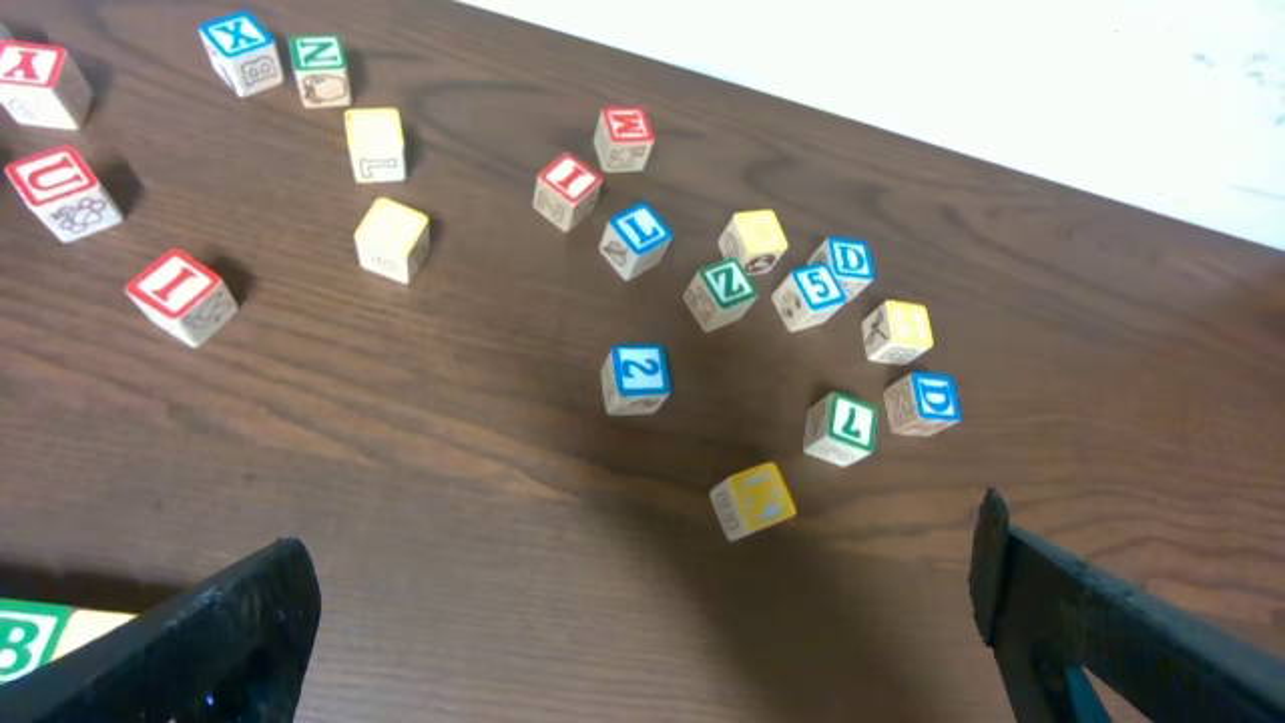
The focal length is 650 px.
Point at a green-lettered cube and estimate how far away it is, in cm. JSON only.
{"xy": [840, 428], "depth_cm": 37.2}
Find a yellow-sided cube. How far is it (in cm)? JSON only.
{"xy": [751, 501], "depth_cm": 34.1}
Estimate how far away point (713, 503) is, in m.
0.36
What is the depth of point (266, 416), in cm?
32.6
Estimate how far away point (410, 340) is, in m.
0.36
